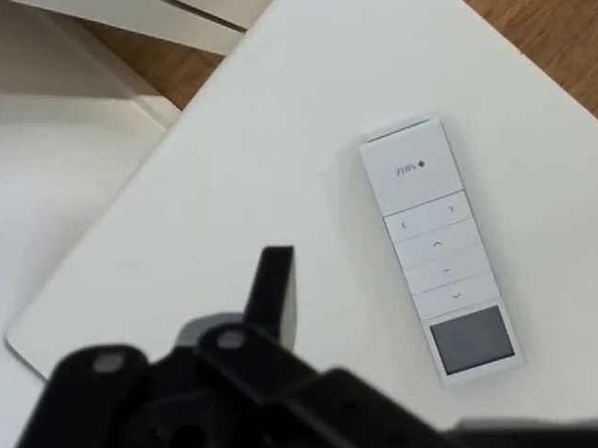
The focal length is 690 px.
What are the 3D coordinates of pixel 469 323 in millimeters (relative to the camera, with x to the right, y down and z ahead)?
(84, 49, 332)

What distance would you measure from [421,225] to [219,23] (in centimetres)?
60.7

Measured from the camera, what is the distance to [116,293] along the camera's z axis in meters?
0.388

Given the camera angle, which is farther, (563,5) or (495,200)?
(563,5)

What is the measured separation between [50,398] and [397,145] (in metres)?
0.247

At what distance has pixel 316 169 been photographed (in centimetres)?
35.2

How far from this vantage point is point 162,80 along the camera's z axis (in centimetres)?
104.6

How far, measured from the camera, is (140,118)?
0.918 metres

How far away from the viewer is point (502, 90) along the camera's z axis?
1.069 ft

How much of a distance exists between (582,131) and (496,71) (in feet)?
0.166

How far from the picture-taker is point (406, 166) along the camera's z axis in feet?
1.071

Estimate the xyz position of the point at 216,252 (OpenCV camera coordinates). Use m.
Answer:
(-0.044, 0.015, 0.371)

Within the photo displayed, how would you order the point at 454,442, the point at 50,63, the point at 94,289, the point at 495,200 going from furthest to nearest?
the point at 50,63
the point at 94,289
the point at 495,200
the point at 454,442

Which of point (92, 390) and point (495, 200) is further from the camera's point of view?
point (495, 200)

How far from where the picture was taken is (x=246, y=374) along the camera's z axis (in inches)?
4.20

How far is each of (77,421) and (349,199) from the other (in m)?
0.262

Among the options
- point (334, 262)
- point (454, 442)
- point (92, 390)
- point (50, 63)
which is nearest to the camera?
point (454, 442)

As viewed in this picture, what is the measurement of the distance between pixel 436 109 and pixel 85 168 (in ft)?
1.466

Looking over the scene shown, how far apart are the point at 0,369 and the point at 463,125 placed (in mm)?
287

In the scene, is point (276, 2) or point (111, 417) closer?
point (111, 417)

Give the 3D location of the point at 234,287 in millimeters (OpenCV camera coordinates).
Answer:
(-34, 33, 372)

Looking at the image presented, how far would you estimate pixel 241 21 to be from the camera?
0.908m

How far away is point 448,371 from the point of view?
340mm
